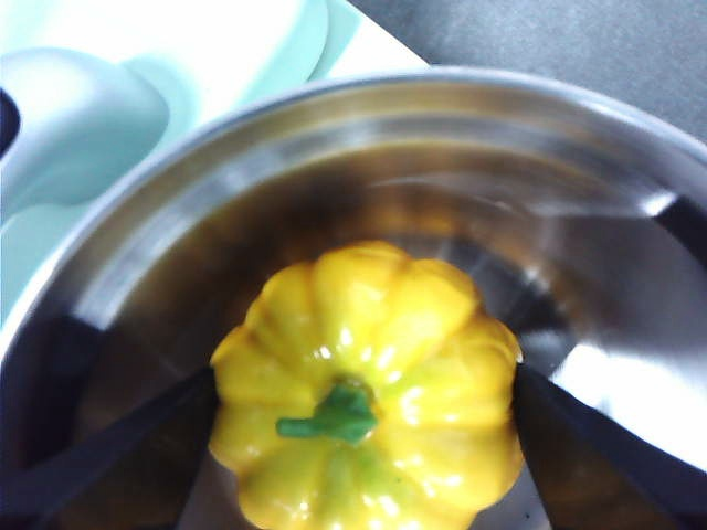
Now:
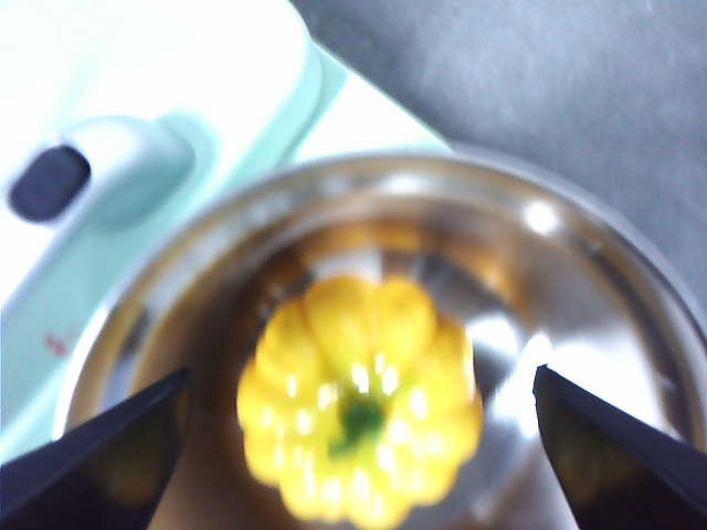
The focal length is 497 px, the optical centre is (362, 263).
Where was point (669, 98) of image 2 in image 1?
out of view
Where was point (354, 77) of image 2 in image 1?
[366, 21]
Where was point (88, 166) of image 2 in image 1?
[17, 114]
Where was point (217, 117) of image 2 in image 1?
[196, 63]
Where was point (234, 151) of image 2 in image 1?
[218, 106]
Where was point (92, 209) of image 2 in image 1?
[24, 170]
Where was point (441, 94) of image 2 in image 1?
[467, 52]
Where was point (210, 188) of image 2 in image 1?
hidden
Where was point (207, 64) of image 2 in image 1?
out of view
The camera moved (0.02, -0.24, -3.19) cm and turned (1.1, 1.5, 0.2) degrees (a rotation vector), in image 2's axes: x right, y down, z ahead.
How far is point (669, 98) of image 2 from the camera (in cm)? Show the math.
Match in image 1: out of view, so can't triangulate
Depth by eye ~ 25.2 cm
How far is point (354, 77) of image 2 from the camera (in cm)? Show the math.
Match in image 1: (366, 21)
Lens distortion: small
Without the rotation = (366, 21) rotated by (-1.1, -1.5, -0.2) degrees = (352, 33)
Disparity in y = 33 - 77 = -44 px
Pixels from centre = 33 - 263 = -230 px
Depth = (focal length * move down - pixels from centre * move ahead) / disparity = (497 * (-0.24) - (-230) * (-3.19)) / (-44) = (-119.28 - 733.7) / (-44) = -852.98 / (-44) = 19.4 cm
